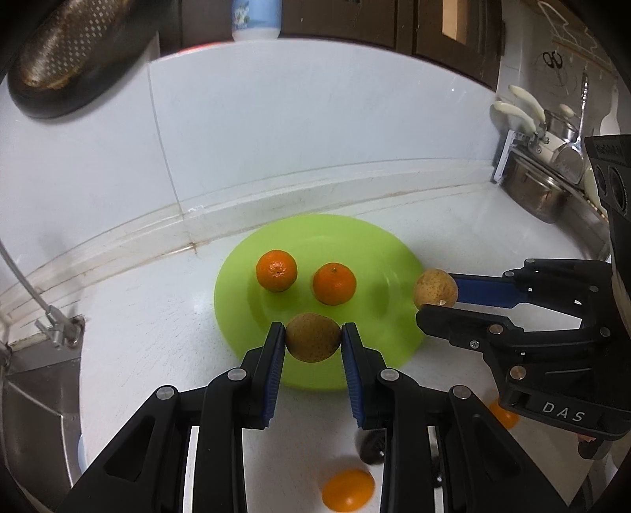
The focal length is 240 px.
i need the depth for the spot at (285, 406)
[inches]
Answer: 6.6 in from the camera.
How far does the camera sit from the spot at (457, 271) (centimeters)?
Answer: Close to 26.9 cm.
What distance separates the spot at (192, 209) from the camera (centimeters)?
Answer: I'd estimate 27.8 cm.
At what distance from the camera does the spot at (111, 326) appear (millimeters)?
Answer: Close to 205 mm.
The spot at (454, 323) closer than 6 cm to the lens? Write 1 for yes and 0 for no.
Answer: 0
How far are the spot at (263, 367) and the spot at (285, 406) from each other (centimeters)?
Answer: About 11.2 cm.
